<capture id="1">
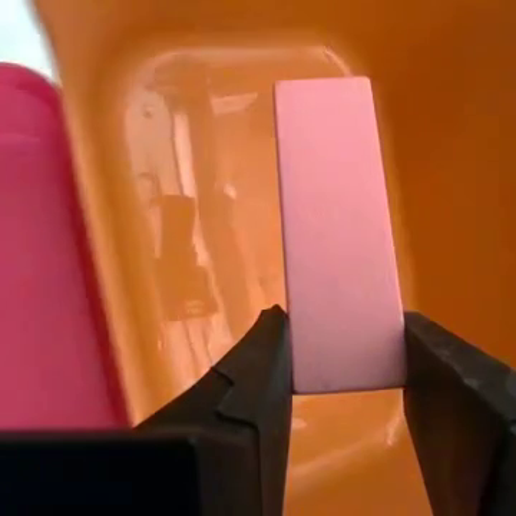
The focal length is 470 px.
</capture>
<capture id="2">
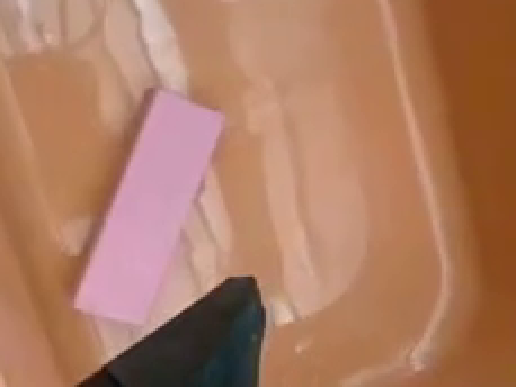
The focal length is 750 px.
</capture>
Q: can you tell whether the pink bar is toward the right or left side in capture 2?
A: left
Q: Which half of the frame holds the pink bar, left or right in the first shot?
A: right
